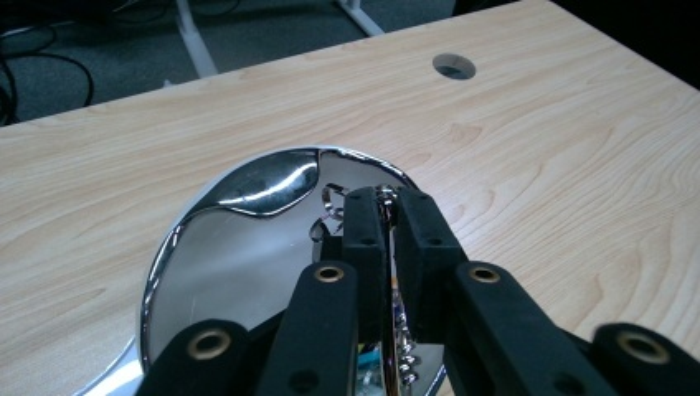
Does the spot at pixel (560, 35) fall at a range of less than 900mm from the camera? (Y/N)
Y
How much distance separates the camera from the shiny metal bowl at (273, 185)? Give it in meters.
Its depth is about 0.135m.
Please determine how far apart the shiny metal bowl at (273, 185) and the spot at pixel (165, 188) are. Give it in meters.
0.171m
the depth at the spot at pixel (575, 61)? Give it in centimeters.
43.1cm from the camera.
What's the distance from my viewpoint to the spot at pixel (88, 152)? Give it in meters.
The spot at pixel (88, 152) sits about 0.277m away.
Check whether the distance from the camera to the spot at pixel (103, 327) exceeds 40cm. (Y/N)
N
